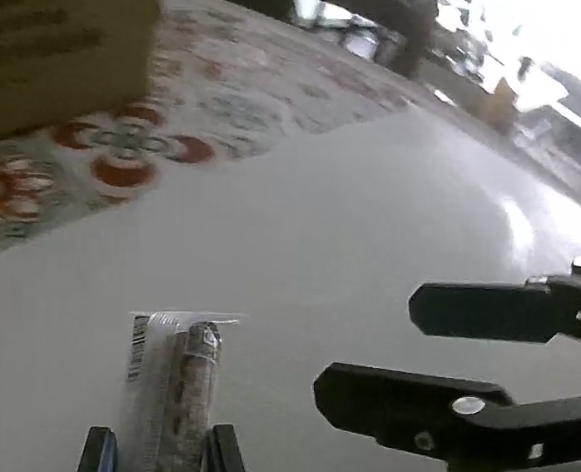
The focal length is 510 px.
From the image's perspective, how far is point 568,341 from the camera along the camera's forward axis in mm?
255

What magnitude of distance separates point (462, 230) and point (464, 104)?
5.960 feet

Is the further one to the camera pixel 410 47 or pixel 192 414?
pixel 410 47

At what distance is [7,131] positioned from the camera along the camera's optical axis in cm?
26.0

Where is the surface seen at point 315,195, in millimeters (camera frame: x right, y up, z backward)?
(15, 23, -289)

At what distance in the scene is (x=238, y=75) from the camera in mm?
411

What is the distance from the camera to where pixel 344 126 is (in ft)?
1.235

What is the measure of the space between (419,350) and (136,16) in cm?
24.6

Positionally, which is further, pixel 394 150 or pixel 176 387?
pixel 394 150

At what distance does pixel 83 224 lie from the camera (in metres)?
0.221

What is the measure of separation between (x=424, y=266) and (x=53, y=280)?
182 mm

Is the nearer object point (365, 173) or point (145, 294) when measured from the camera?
point (145, 294)

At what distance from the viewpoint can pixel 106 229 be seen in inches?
8.78

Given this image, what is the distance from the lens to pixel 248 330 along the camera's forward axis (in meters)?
0.198

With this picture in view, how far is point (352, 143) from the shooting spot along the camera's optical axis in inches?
14.02

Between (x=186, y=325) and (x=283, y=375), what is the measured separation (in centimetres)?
6.4

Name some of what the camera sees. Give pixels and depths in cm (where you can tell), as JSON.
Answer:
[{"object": "clear plastic wrapper", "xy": [176, 442]}, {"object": "floral runner", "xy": [0, 188], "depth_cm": 22.8}]

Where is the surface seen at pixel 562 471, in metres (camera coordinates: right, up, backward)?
(0.052, -0.038, -0.076)
